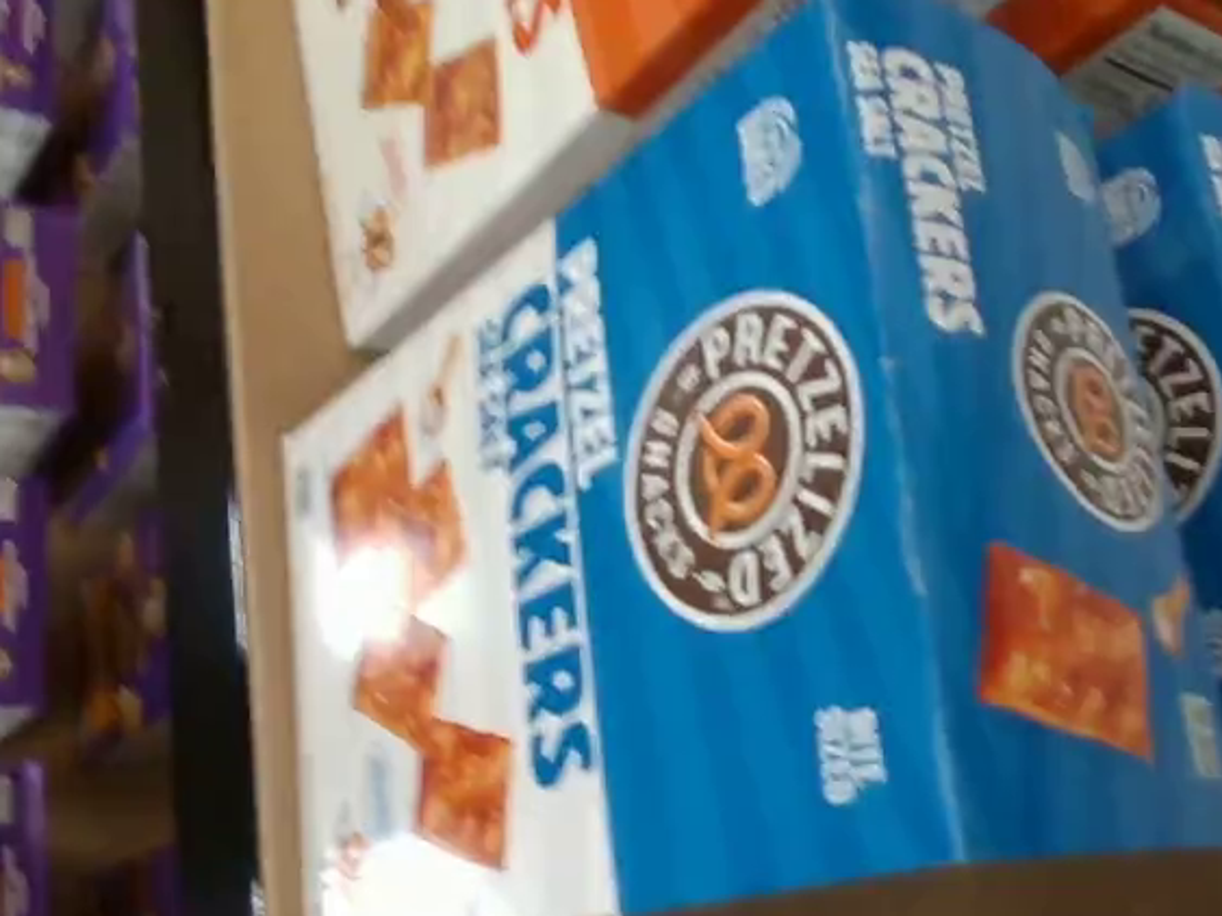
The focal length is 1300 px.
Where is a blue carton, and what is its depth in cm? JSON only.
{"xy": [808, 598], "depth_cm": 20.1}
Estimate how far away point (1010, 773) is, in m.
0.178
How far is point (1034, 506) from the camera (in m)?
0.197
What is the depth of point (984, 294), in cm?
20.7
